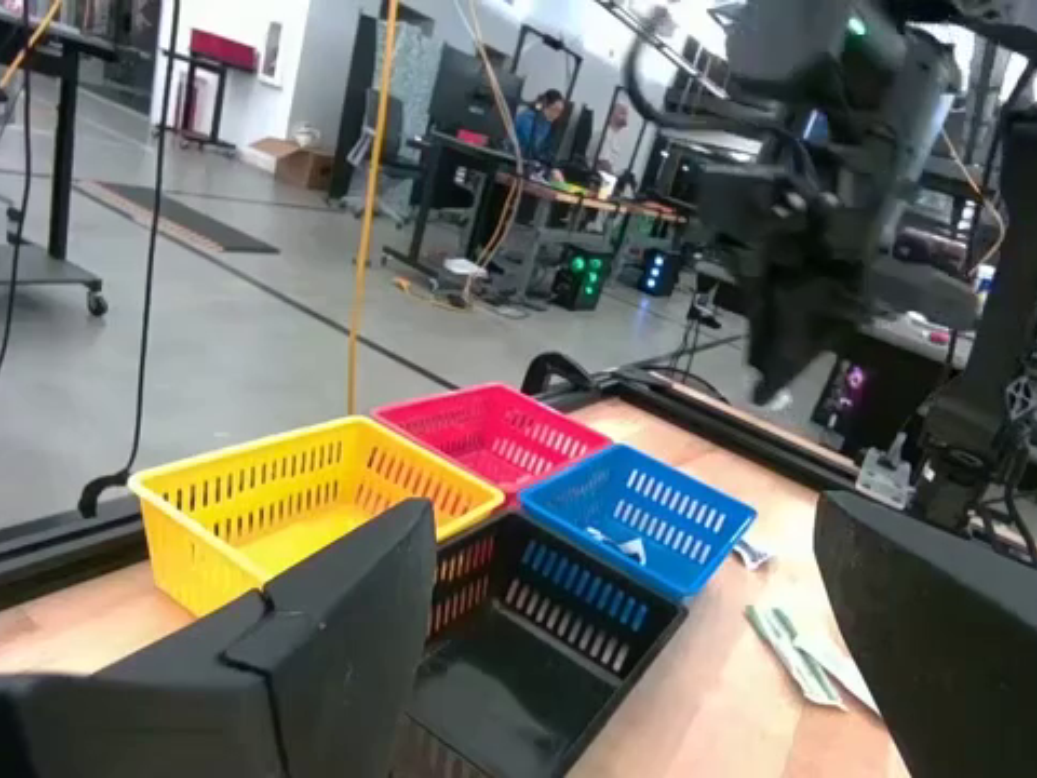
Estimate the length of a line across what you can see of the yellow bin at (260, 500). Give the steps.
Physical size ≈ 15.4 cm
Edges: (149, 549), (451, 465)
Size in pixels = √((451 - 149)² + (549 - 465)²) = 313 px
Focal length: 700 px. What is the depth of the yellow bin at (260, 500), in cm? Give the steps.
Distance = focal length × physical size / size in pixels = 700 × 15.4 / 313 = 34.4 cm
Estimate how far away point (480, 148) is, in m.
3.636
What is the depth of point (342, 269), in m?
3.690
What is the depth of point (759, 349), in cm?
41.6
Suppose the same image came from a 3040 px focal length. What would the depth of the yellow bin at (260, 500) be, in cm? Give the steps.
Distance = focal length × physical size / size in pixels = 3040 × 15.4 / 313 = 149.6 cm
